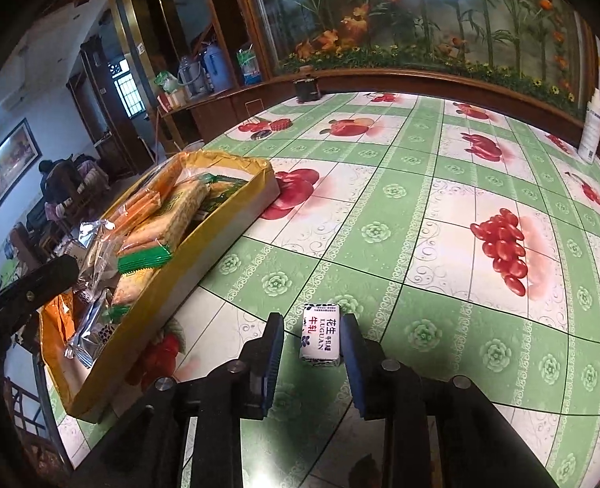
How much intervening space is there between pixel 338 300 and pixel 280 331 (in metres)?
0.052

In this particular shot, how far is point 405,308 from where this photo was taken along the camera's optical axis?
0.433 ft

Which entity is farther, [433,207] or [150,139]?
[150,139]

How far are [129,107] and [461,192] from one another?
561.8 cm

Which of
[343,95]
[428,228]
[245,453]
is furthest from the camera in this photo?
[343,95]

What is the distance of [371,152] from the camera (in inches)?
10.56

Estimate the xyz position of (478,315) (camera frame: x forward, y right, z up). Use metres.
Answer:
(0.114, 0.109, -0.042)

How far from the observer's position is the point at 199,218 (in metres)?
0.190

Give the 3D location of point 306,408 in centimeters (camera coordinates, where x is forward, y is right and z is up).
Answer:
(10.6, 0.3, -8.5)

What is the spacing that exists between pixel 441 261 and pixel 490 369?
0.082 meters

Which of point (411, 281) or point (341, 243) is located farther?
point (341, 243)

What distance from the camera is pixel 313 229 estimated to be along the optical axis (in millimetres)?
197

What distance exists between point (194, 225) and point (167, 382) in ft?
0.460

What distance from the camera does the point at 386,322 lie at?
13.0 centimetres

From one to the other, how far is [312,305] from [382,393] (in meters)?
0.074

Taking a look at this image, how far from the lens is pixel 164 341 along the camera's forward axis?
15.1 centimetres

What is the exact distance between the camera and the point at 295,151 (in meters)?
0.308

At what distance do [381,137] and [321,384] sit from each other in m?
0.302

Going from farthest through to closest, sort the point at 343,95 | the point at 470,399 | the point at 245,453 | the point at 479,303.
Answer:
the point at 343,95 → the point at 479,303 → the point at 245,453 → the point at 470,399

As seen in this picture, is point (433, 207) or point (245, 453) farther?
point (433, 207)

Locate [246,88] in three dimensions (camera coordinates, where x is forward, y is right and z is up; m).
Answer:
(1.196, -0.320, 0.915)

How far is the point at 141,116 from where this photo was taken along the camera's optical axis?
3.395 m

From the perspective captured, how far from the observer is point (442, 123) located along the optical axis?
31.1 centimetres
